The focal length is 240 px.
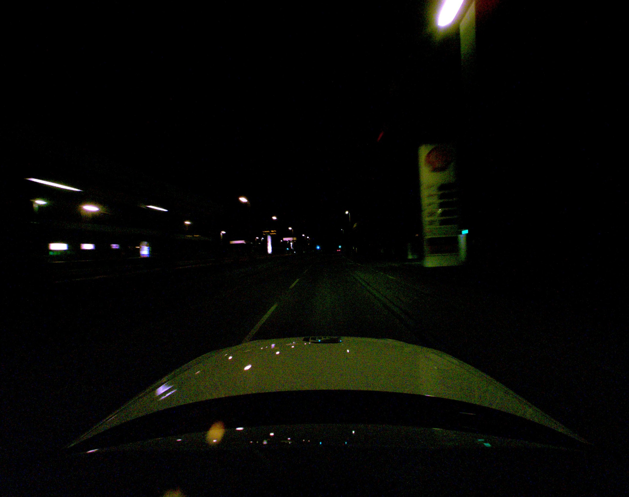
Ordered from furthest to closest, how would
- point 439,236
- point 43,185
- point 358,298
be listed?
point 439,236
point 358,298
point 43,185

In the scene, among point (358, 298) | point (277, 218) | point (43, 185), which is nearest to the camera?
point (43, 185)

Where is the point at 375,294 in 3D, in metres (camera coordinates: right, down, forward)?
(1.74, 1.43, 7.20)

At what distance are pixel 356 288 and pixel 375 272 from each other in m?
4.37

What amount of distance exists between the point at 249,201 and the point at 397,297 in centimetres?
1280

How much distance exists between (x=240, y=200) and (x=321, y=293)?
34.7 feet

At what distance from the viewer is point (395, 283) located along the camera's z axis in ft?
28.9

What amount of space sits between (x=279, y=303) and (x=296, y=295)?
43.6 inches

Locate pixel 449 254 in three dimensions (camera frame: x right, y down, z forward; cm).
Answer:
(619, 34, 1117)

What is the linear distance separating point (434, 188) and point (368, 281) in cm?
553

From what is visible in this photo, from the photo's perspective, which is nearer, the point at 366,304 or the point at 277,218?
the point at 366,304

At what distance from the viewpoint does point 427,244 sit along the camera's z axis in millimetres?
11201

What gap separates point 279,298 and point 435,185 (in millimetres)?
8940

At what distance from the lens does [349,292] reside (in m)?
8.26

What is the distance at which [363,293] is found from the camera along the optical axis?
7967mm

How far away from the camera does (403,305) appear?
5.55m

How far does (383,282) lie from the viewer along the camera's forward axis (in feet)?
29.8

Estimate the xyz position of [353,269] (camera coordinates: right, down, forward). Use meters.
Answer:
(2.29, 1.48, 15.48)

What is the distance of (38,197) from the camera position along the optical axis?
13.9ft

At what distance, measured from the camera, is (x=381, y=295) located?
683 centimetres

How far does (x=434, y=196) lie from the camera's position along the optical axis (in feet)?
36.7

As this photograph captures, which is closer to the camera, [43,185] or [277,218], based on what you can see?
[43,185]

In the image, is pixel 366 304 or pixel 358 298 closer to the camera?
pixel 366 304
